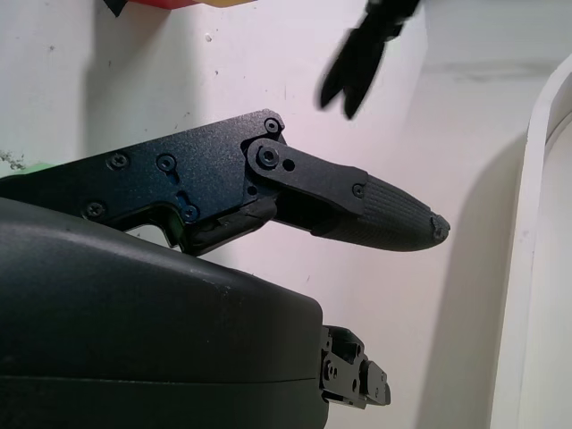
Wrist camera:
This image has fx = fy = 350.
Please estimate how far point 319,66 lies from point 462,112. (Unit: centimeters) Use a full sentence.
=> In the real scene, point 319,66 and point 462,112 are separated by 78.3 cm, point to point.
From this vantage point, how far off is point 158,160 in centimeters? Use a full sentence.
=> Measured from the camera, point 158,160 is 7.8 cm away.
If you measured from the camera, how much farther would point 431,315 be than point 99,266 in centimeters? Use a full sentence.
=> The depth of point 431,315 exceeds that of point 99,266 by 72.7 cm.
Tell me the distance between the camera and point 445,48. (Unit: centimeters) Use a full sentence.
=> The distance from the camera to point 445,48 comes out to 118.7 cm.
